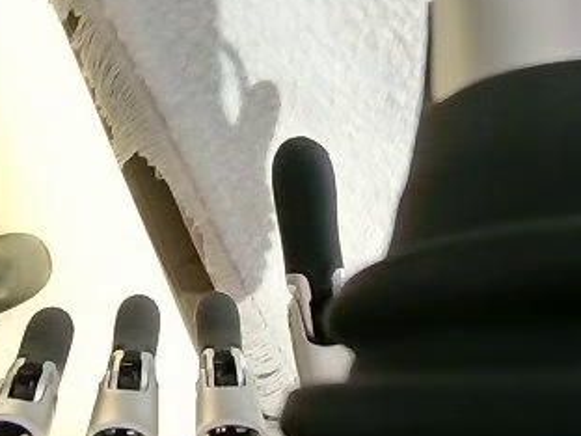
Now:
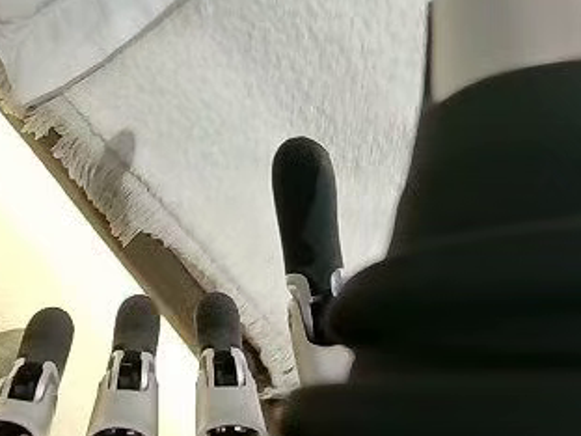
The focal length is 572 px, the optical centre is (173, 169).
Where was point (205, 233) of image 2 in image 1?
[202, 169]
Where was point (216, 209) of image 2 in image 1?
[222, 142]
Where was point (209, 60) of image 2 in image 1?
out of view
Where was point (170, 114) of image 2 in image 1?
[197, 10]
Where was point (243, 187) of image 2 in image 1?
[261, 122]
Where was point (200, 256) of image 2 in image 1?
[191, 196]
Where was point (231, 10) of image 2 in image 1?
out of view
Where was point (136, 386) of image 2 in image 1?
on the gripper
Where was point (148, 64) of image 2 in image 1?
out of view
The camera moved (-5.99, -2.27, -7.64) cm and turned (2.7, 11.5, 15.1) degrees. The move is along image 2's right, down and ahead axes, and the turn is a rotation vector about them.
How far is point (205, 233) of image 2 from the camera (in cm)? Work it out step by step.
In image 1: (202, 169)
Lens distortion: small
With the camera's turn undone = (202, 169) rotated by (-2.7, -11.5, -15.1) degrees = (90, 203)
Shift in x = 90 - 205 = -115 px
Pixels from centre = 90 - 173 = -83 px
Depth = (focal length * move right - pixels from centre * move ahead) / shift = (572 * (-5.99) - (-83) * (-7.64)) / (-115) = (-3426.28 - 634.12) / (-115) = -4060.4 / (-115) = 35.3 cm
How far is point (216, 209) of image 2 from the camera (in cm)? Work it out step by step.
In image 1: (222, 142)
Lens distortion: small
With the camera's turn undone = (222, 142) rotated by (-2.7, -11.5, -15.1) degrees = (103, 172)
Shift in x = 103 - 216 = -113 px
Pixels from centre = 103 - 173 = -70 px
Depth = (focal length * move right - pixels from centre * move ahead) / shift = (572 * (-5.99) - (-70) * (-7.64)) / (-113) = (-3426.28 - 534.8) / (-113) = -3961.08 / (-113) = 35.1 cm
